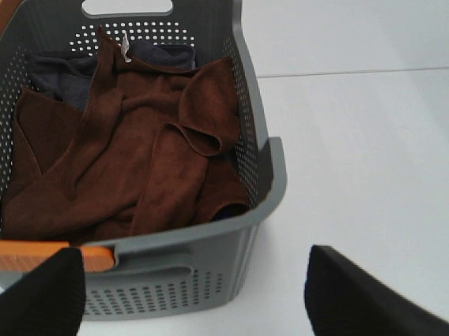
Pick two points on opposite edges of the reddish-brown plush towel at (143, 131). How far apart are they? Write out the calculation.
Actual span ≈ 24.1 cm
Edges: (14, 144), (238, 122)
Span in pixels = √((238 − 14)² + (144 − 122)²) = 225 px
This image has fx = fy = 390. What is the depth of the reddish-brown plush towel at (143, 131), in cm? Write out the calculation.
Depth = focal length × actual span ÷ span in pixels = 390 × 24.1 ÷ 225 = 41.8 cm
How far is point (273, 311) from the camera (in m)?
0.406
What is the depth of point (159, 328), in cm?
39.8
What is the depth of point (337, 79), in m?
0.628
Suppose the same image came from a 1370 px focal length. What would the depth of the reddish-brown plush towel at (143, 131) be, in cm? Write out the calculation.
Depth = focal length × actual span ÷ span in pixels = 1370 × 24.1 ÷ 225 = 146.7 cm
